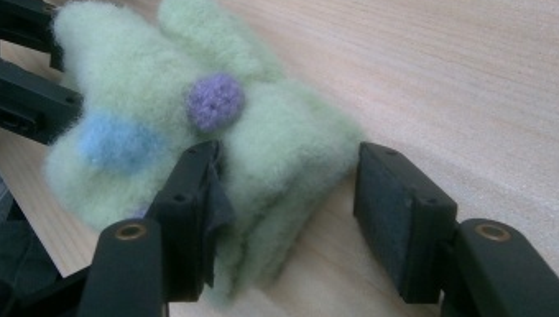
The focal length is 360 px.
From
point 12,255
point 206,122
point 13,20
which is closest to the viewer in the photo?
point 206,122

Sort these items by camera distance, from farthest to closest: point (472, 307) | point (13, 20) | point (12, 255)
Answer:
point (12, 255) > point (13, 20) > point (472, 307)

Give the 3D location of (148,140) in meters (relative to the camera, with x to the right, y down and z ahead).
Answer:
(-0.039, -0.005, 0.104)

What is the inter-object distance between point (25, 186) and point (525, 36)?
0.219 metres

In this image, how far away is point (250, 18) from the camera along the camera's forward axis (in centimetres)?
15.8

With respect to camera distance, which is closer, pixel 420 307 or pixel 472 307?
pixel 472 307

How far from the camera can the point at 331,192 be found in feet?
0.355

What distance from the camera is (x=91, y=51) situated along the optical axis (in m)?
0.112

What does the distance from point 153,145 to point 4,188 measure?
4.730 feet

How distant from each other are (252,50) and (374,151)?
0.169 feet

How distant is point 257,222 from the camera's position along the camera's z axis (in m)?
0.093

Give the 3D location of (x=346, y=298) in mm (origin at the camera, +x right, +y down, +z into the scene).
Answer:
(19, 39, 103)

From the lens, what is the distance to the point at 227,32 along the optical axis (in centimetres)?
11.1

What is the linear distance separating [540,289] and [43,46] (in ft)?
0.637

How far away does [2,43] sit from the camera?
0.785ft

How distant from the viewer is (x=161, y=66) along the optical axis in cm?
10.7

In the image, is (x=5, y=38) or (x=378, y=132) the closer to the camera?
(x=378, y=132)

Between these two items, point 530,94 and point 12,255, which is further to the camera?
point 12,255

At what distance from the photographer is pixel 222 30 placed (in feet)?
0.363

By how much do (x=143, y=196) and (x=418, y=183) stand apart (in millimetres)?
67

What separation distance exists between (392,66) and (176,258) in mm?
96

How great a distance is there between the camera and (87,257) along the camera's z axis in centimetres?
13.8

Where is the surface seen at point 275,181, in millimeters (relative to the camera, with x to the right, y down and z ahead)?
(-1, 6, 87)
